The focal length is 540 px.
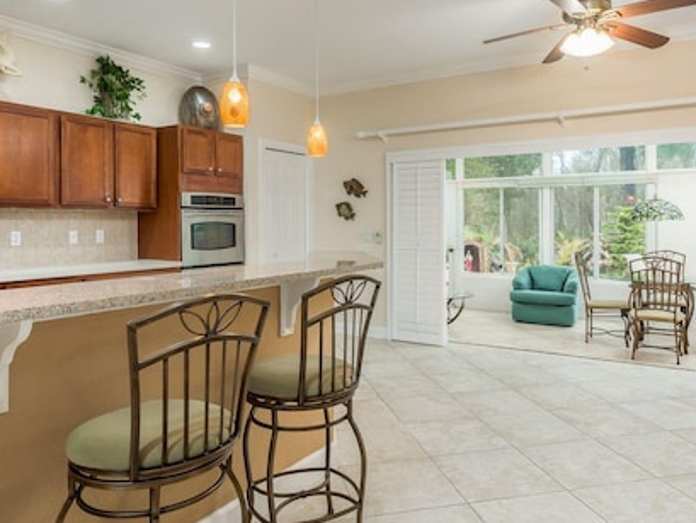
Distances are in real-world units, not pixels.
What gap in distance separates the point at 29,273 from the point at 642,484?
4155mm

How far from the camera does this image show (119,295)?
5.29 ft

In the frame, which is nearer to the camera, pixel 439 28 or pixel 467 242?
pixel 439 28

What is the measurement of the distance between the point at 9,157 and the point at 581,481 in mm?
4316

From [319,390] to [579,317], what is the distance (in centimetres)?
640

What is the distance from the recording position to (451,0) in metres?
3.77

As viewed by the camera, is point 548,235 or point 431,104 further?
point 548,235

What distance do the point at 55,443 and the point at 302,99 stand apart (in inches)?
200

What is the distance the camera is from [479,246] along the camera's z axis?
8759mm

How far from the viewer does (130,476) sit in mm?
1497

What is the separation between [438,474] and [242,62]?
425 centimetres

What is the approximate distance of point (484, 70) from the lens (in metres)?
5.27

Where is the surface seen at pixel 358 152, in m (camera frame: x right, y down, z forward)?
(0.13, -1.27, 6.13)

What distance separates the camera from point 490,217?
872cm

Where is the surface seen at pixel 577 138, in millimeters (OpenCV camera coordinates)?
(2137, -1142, 4816)

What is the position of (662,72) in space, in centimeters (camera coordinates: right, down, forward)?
(273, -164, 441)

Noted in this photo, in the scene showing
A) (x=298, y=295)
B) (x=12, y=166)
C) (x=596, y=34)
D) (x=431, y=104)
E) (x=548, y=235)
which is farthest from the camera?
(x=548, y=235)

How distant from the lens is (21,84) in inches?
171

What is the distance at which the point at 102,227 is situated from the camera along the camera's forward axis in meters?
4.97

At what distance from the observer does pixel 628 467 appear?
9.66 ft

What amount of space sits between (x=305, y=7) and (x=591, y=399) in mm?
3653

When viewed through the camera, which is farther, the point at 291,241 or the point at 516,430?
the point at 291,241

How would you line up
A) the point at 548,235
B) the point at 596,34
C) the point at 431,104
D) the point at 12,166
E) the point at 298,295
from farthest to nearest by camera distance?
the point at 548,235 → the point at 431,104 → the point at 12,166 → the point at 596,34 → the point at 298,295
